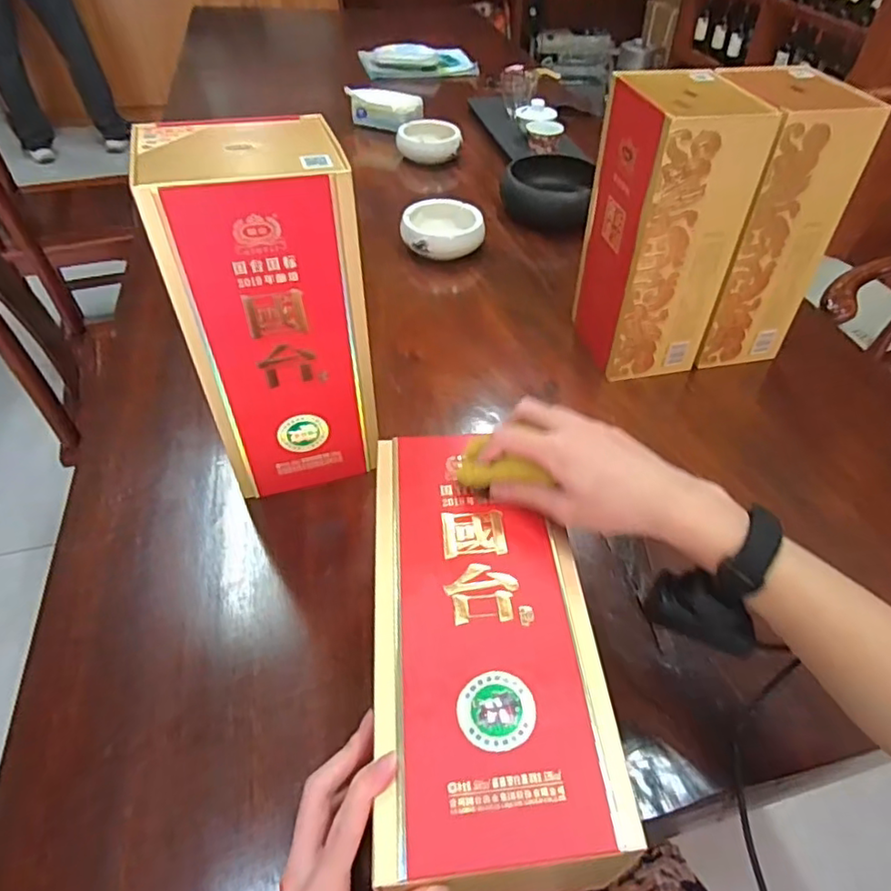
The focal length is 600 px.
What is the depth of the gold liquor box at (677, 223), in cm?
69.7
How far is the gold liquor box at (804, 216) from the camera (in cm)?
71.9
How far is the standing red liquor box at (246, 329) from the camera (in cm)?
53.0
